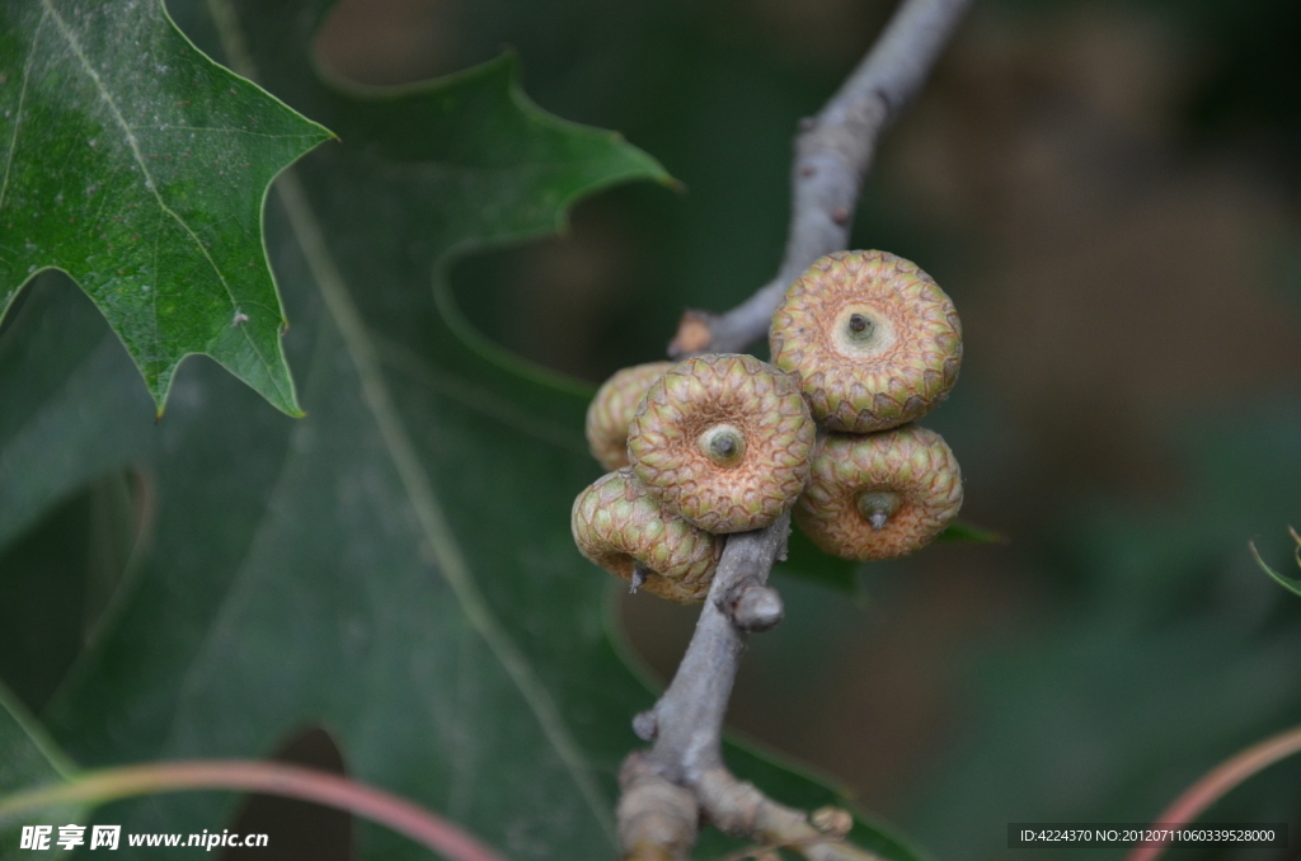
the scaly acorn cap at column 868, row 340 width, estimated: 0.016 m.
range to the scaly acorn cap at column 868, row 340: 0.147 m.
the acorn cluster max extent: 0.037 m.
